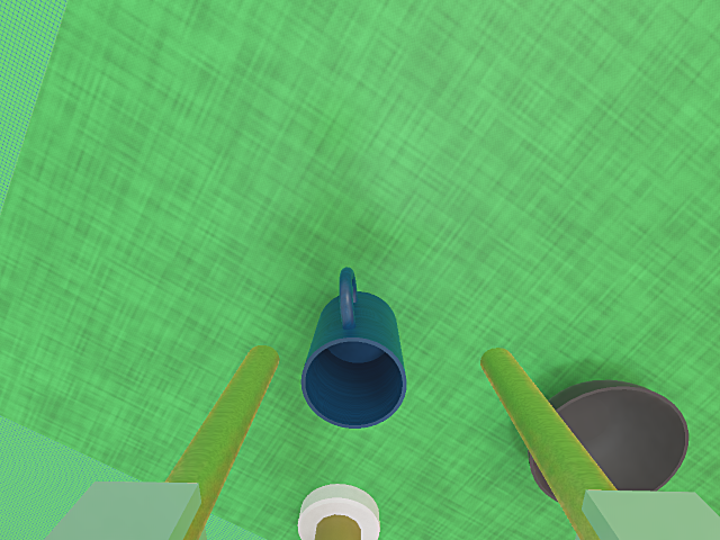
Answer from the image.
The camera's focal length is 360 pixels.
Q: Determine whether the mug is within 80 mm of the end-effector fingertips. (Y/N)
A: N.
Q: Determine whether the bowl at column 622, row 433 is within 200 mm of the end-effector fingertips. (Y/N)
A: N.
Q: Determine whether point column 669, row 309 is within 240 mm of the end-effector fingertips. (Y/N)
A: N.
